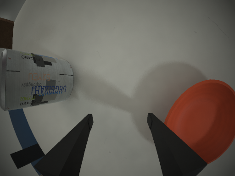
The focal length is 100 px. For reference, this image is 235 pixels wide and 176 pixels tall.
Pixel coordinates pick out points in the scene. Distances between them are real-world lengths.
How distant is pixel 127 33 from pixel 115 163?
19.3 cm

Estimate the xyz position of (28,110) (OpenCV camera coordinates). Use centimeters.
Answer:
(-27.5, 6.9, 23.5)

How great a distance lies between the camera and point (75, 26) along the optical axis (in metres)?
0.155

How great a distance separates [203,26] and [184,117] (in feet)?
0.396

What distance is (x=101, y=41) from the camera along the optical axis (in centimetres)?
13.6

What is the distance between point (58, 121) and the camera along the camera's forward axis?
0.577 ft

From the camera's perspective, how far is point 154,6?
0.107m

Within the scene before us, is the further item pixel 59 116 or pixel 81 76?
pixel 59 116

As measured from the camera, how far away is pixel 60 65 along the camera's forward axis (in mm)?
130

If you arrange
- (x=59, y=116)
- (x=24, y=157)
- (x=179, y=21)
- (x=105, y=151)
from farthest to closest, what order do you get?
(x=24, y=157) → (x=59, y=116) → (x=105, y=151) → (x=179, y=21)

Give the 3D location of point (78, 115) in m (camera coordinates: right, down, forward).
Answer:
(-0.061, 0.044, 0.155)

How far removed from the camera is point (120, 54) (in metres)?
0.127

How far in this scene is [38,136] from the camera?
8.72 inches

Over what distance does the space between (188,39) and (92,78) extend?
0.453ft

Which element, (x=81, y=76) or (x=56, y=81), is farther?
(x=81, y=76)

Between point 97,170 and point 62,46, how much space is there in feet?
0.788

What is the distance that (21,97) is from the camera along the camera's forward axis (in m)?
0.076
